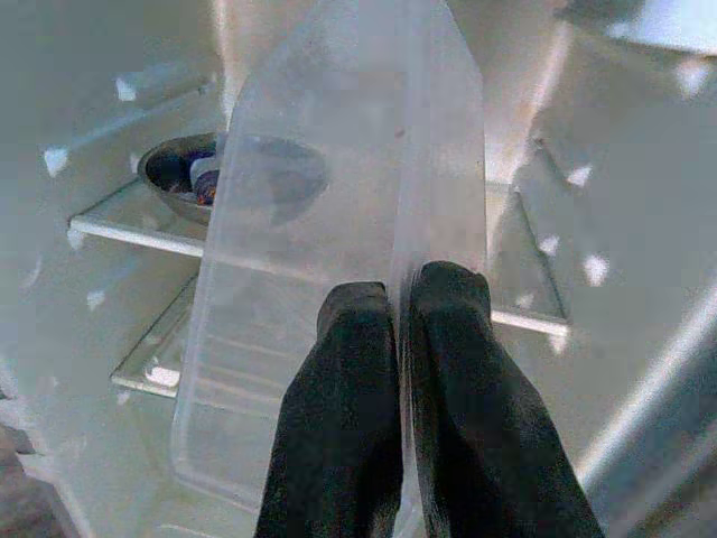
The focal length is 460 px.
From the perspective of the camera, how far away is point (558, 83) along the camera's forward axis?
0.429 meters

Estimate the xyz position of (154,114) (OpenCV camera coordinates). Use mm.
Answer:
(-188, -137, 418)

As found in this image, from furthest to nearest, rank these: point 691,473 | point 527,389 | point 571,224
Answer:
point 571,224, point 691,473, point 527,389

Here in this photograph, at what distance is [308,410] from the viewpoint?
0.204ft

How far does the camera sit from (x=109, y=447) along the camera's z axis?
0.453m

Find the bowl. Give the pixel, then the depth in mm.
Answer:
[185, 168], 388 mm

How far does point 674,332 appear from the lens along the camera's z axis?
0.667ft

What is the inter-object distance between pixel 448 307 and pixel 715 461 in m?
0.186

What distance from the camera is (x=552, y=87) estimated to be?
17.30 inches

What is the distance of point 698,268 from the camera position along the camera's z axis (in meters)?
0.195

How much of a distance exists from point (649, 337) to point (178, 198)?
32.1cm

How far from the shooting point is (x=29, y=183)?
30.5 cm

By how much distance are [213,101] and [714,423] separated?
506mm

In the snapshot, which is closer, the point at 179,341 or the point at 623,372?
the point at 623,372

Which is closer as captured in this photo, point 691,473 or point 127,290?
point 691,473

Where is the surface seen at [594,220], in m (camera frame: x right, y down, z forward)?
(0.156, -0.028, 0.298)

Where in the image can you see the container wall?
(336, 168)

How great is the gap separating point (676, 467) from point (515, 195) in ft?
1.057

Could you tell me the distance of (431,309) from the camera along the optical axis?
73mm
